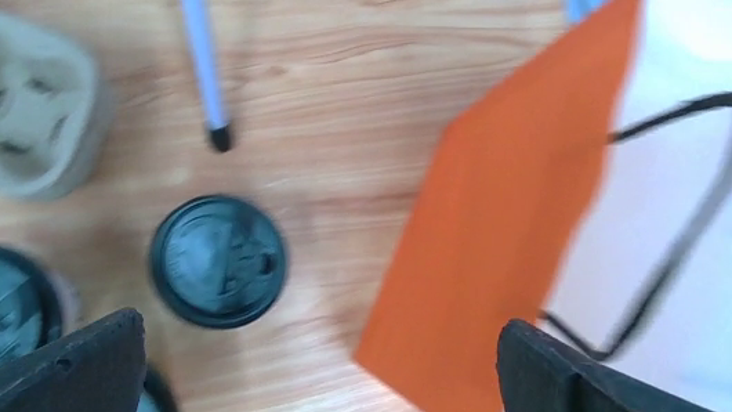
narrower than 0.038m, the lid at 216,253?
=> nope
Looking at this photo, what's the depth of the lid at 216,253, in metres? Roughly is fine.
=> 0.41m
